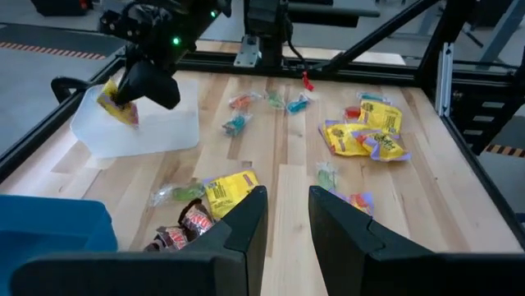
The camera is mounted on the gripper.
Tell me the distance from the camera to the packet at 115,105. I need it in inches.

15.5

Which side would I find the packet at 115,105 on relative to my fingers, left or right?

left

